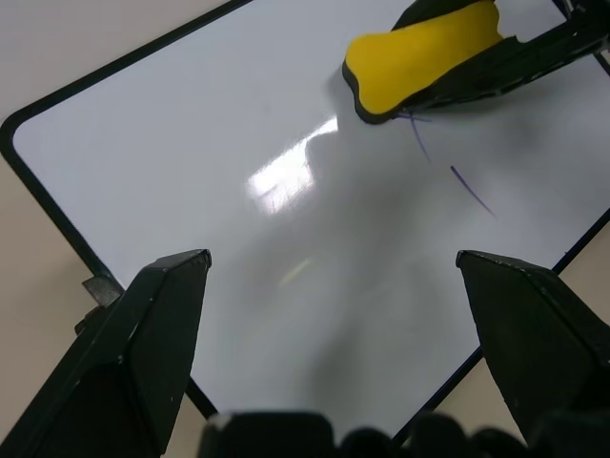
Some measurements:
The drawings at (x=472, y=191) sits 17.8 centimetres from the camera.
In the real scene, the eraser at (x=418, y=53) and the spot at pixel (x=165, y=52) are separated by 10.8 centimetres, point to point.
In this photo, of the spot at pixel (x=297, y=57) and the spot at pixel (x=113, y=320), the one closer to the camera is the spot at pixel (x=113, y=320).
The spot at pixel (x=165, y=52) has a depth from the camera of 15.9 centimetres.
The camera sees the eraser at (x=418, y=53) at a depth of 16.0 centimetres.
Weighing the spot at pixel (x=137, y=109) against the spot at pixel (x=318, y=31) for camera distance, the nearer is the spot at pixel (x=137, y=109).
